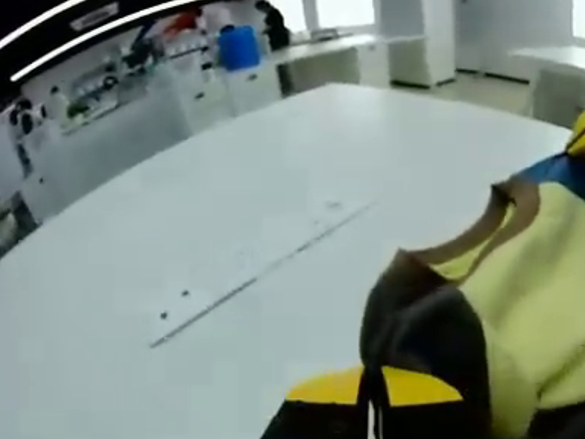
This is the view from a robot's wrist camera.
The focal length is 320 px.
How far does the camera sit from point x=426, y=56?
A. 7.1 m
B. 3.3 m
C. 15.2 m
B. 3.3 m
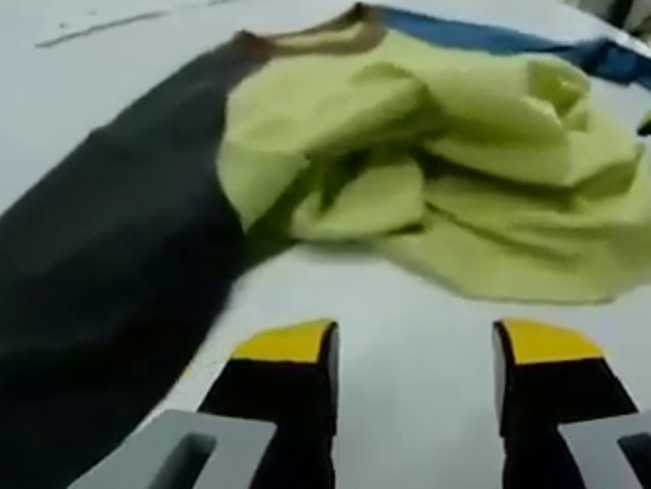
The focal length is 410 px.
How far does the camera sit from point x=110, y=131?
A. 0.3 m
B. 0.2 m
B. 0.2 m
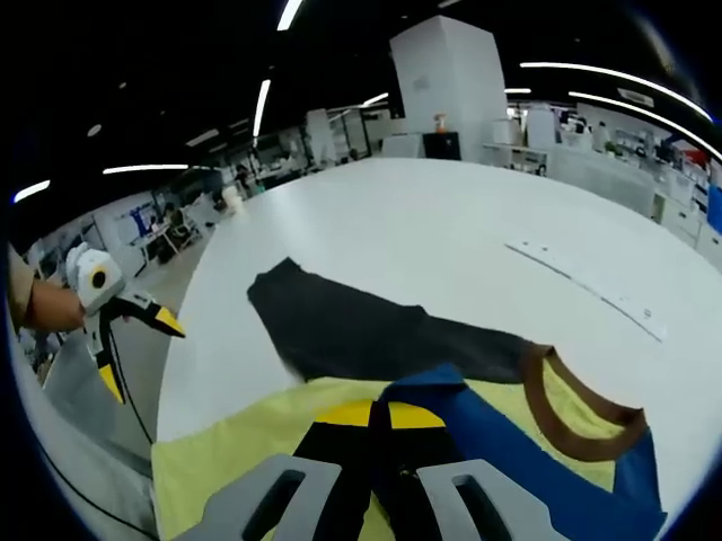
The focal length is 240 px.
How far does the camera sit from point x=511, y=319?
A. 1.0 m
B. 0.1 m
C. 0.2 m
D. 0.5 m
C. 0.2 m
